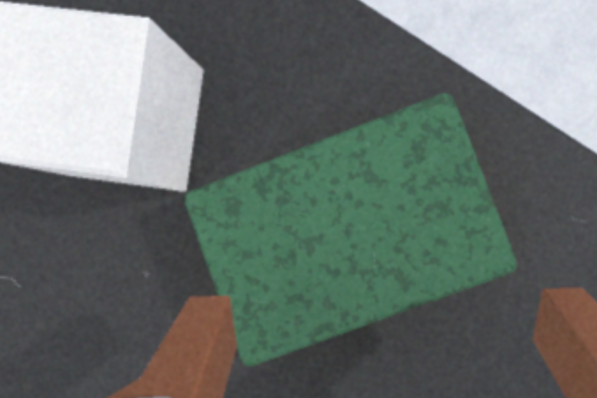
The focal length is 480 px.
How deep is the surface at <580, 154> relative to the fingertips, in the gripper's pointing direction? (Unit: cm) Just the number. 6.1
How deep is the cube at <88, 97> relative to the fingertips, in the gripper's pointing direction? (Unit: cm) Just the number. 3.8
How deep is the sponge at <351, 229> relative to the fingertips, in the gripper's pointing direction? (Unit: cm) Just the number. 3.3
